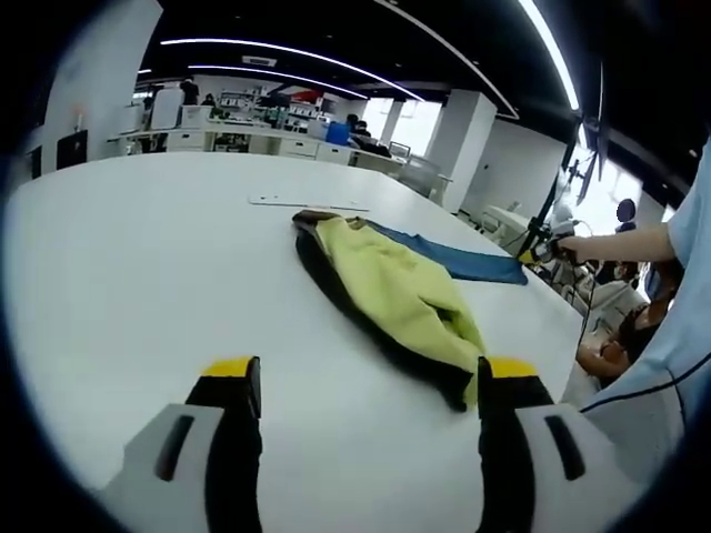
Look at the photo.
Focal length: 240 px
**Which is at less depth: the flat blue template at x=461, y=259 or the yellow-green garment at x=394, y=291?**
It's the yellow-green garment.

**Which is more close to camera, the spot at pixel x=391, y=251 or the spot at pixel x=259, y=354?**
The spot at pixel x=259, y=354 is nearer the lens.

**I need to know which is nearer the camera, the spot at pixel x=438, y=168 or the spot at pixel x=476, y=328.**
The spot at pixel x=476, y=328 is closer to the camera.

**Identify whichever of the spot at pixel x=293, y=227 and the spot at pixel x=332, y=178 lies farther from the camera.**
That's the spot at pixel x=332, y=178.

